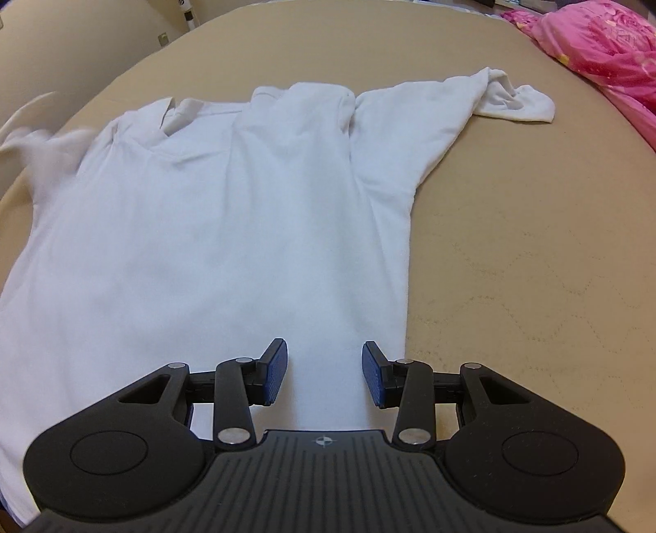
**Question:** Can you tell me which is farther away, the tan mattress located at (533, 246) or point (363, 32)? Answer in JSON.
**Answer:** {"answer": "point (363, 32)"}

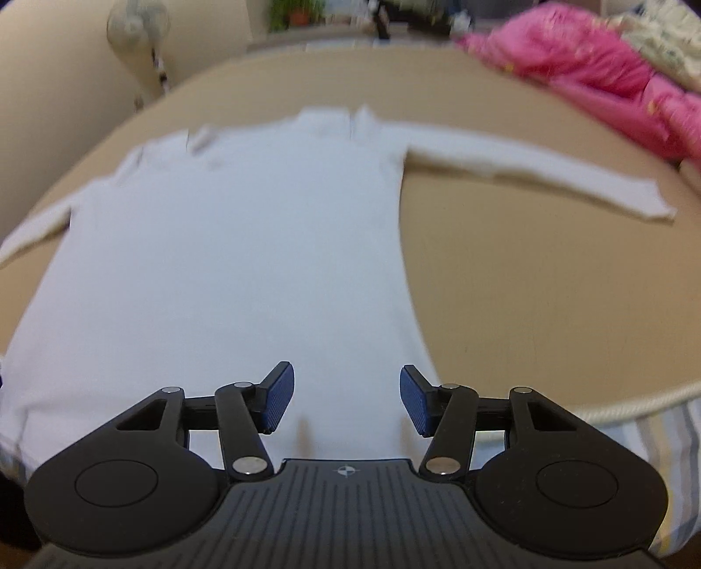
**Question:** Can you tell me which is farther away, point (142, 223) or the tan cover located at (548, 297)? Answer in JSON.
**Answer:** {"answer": "point (142, 223)"}

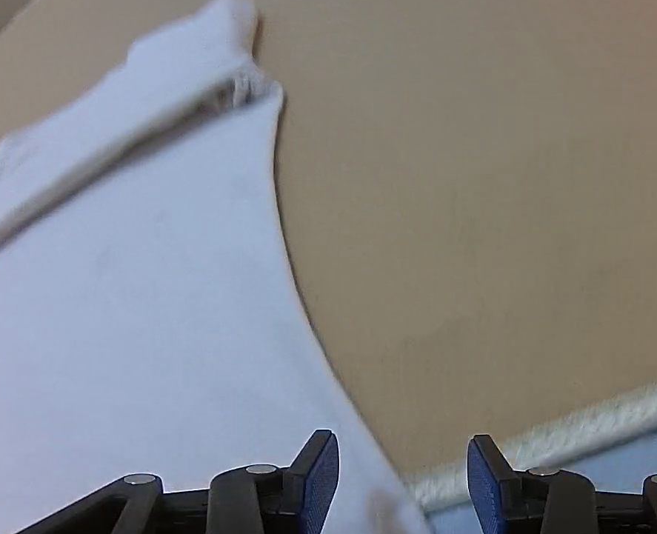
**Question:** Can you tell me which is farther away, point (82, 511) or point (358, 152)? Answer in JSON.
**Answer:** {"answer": "point (358, 152)"}

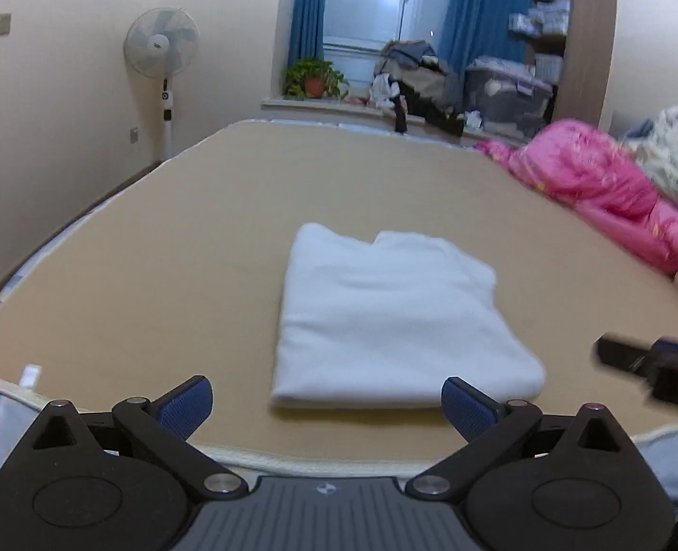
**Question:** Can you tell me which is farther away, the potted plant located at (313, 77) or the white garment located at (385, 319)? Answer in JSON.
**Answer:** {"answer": "potted plant"}

